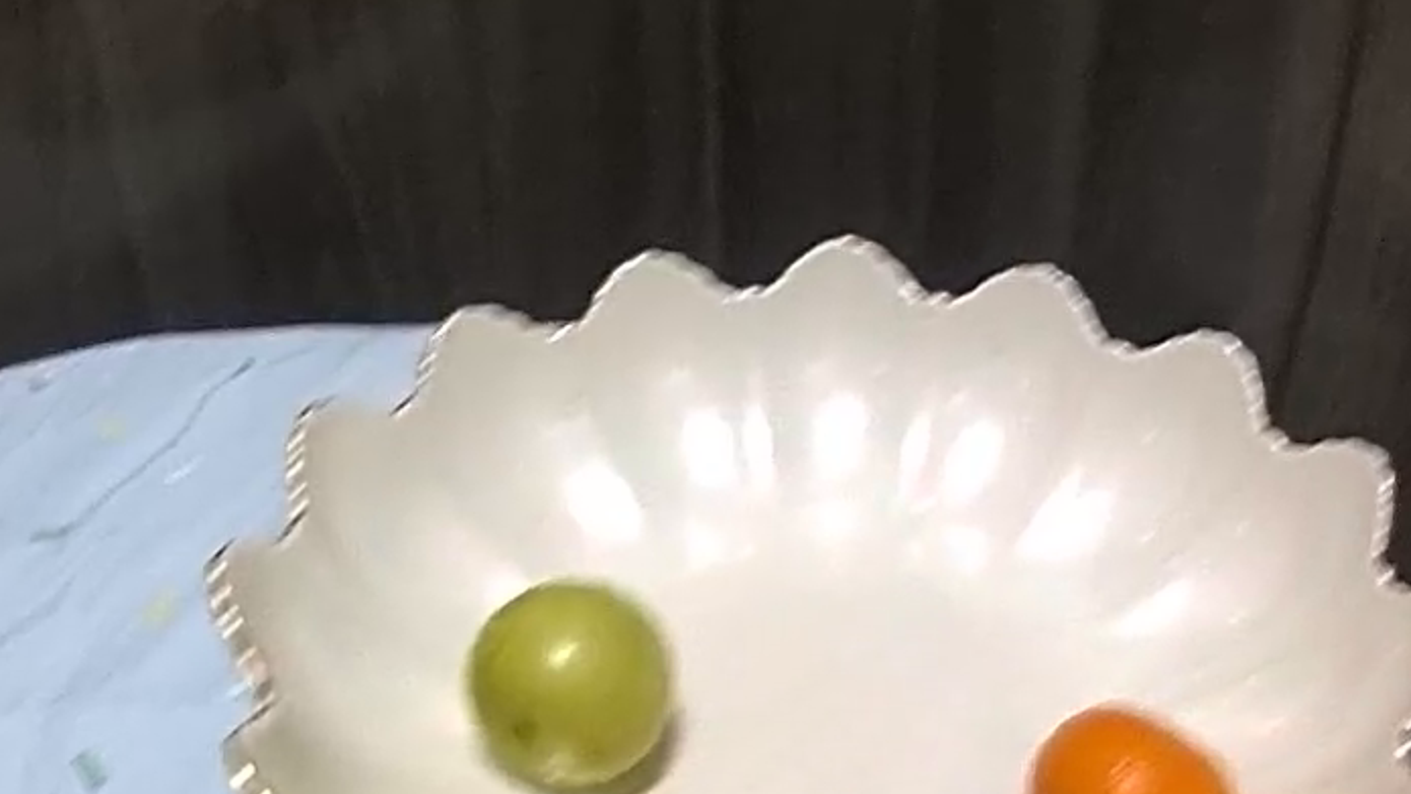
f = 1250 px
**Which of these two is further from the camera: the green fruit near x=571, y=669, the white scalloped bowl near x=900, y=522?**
The white scalloped bowl.

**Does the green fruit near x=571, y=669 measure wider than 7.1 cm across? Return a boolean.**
False

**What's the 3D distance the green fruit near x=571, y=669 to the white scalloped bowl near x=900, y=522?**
13.7 cm.

